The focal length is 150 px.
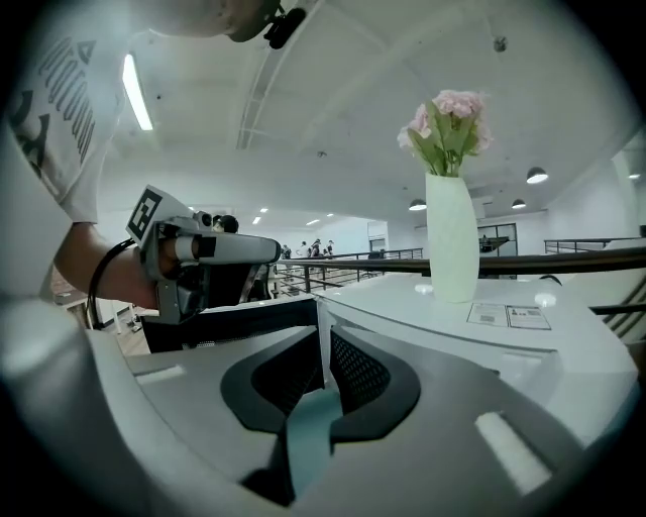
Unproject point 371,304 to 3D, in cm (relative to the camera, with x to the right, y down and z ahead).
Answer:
(7.0, 7.5, 21.6)

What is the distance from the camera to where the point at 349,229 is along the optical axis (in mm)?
5321

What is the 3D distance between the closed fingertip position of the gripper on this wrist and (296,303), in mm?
183

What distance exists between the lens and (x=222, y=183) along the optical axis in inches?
100.76

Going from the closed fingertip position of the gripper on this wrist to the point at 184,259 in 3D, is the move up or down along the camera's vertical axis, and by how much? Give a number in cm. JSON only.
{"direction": "up", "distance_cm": 4.8}

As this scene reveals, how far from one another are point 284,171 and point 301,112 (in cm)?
129.9

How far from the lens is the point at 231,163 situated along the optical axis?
255.2cm

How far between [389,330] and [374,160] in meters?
4.398

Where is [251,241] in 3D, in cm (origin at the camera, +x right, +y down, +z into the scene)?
(-7.3, -1.2, 14.3)

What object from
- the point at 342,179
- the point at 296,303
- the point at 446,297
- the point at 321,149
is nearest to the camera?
the point at 446,297

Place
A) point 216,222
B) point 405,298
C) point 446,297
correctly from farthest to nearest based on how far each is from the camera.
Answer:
point 216,222
point 405,298
point 446,297

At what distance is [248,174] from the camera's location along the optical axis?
9.112 feet

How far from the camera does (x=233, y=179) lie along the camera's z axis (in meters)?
2.654

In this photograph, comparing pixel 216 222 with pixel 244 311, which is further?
pixel 216 222

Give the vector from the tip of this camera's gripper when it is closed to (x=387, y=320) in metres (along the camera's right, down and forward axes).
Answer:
(0.086, 0.032, 0.072)

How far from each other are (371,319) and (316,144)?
147.50 inches

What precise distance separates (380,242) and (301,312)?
5362mm

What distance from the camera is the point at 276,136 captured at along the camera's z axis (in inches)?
101.15

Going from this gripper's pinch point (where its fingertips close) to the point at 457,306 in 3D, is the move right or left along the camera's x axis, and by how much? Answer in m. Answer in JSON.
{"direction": "right", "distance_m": 0.177}

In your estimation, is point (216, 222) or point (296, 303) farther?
point (216, 222)

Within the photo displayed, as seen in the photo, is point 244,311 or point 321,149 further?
point 321,149

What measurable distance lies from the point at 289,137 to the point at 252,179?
114.9cm

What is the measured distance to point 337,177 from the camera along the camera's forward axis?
3.752m

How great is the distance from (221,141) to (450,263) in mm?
3792

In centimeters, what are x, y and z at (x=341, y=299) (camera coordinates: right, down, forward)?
(3.0, 8.1, 26.3)

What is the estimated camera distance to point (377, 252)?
5.213 meters

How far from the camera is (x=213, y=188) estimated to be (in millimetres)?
2487
